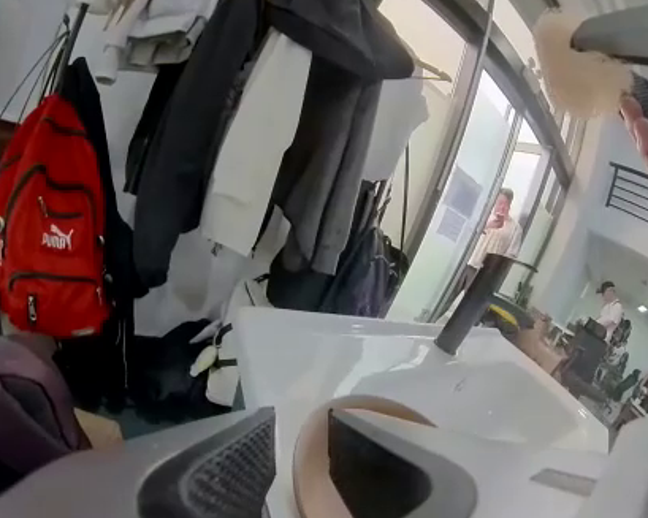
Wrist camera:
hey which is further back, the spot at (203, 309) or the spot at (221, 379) The spot at (203, 309)
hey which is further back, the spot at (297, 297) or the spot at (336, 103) The spot at (297, 297)
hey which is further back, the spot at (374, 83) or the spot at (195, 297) The spot at (195, 297)
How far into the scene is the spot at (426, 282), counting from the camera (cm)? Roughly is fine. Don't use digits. Two hundred nine centimetres
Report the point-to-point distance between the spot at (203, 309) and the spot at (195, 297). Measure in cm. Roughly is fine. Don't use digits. Eight centimetres
